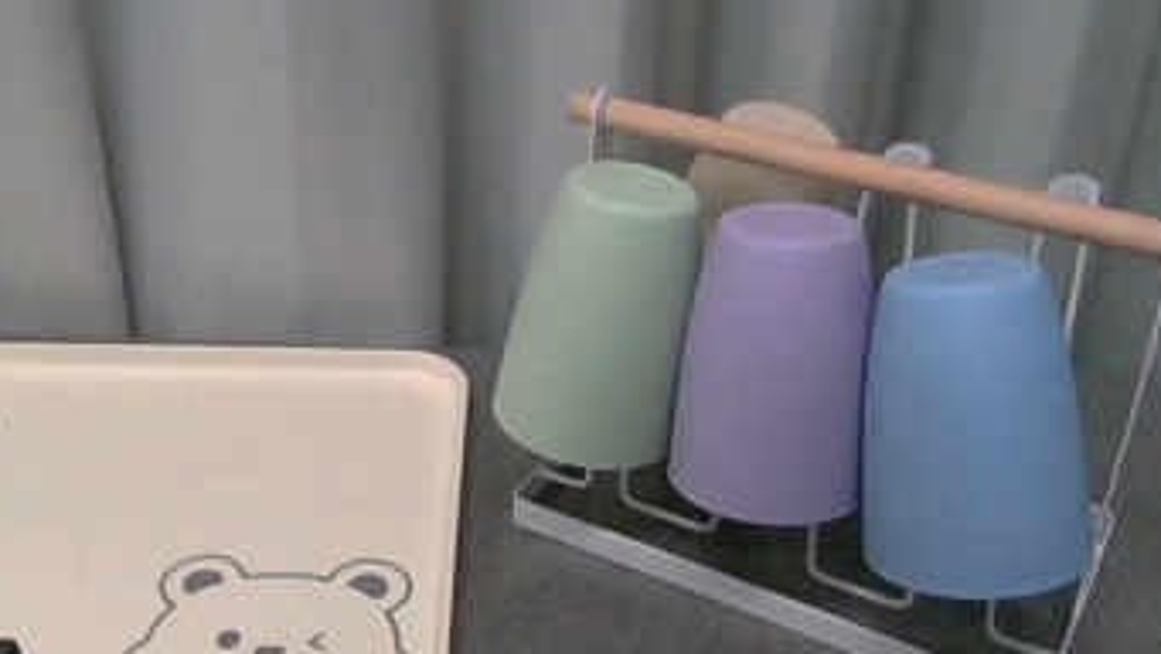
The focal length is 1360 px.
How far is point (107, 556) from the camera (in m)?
0.590
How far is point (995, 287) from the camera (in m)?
0.443
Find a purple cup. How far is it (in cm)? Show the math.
Position in the image: (771, 386)
Edges: (760, 521), (784, 202)
Span in the image = √((784 − 760)² + (521 − 202)²) = 320 px
Real span ≈ 11.8 cm
Distance from the camera = focal length × real span / span in the image = 1360 × 11.8 / 320 = 50.2 cm
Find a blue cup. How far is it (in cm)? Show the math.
Position in the image: (975, 509)
Edges: (977, 253), (977, 597)
Span in the image = 597 − 253 = 344 px
Real span ≈ 11.7 cm
Distance from the camera = focal length × real span / span in the image = 1360 × 11.7 / 344 = 46.3 cm
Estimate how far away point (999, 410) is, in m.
0.447
